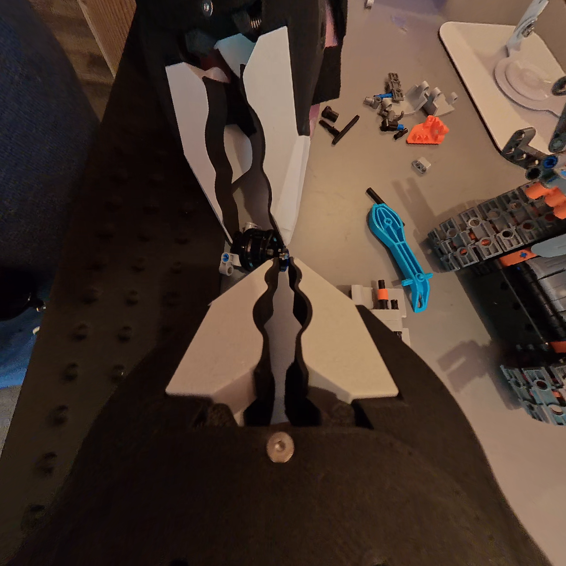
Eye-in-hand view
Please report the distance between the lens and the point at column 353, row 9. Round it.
Maybe 30 centimetres.
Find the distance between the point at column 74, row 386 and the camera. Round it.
Its depth is about 13 centimetres.
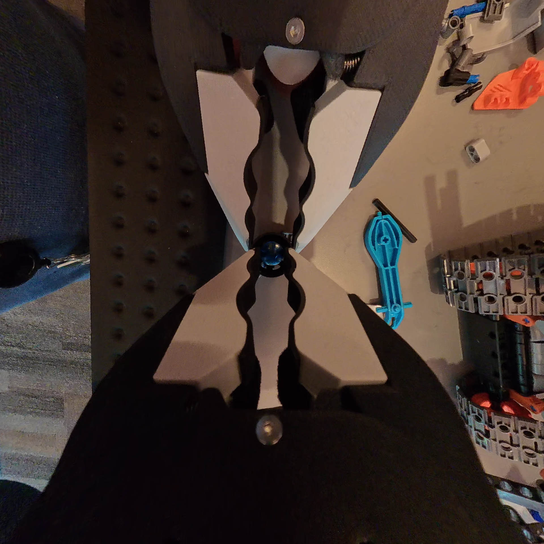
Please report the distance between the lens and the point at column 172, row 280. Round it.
Maybe 17 centimetres.
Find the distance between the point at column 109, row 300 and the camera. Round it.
Its depth is about 17 centimetres.
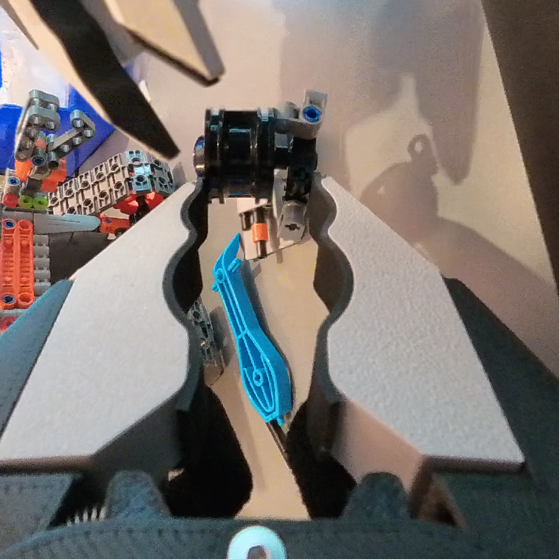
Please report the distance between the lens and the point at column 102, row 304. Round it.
Maybe 9 centimetres.
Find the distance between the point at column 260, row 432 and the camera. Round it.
Its depth is about 24 centimetres.
